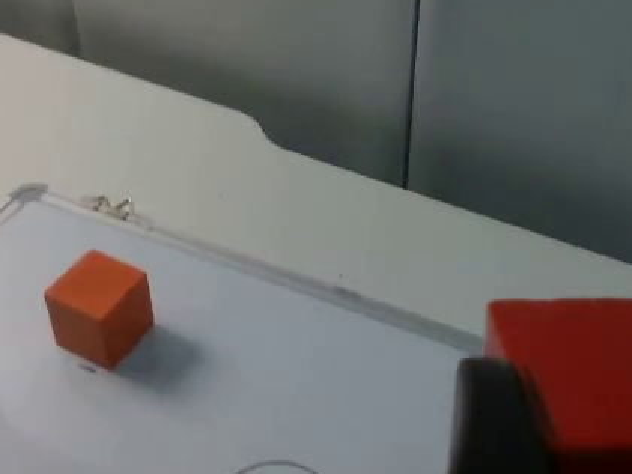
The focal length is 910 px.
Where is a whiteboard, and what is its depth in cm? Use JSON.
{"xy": [279, 385], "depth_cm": 62.1}
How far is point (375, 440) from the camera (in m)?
0.591
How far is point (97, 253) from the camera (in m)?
0.638
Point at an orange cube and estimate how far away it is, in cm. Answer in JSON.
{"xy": [98, 304], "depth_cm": 60.1}
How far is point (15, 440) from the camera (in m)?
0.585
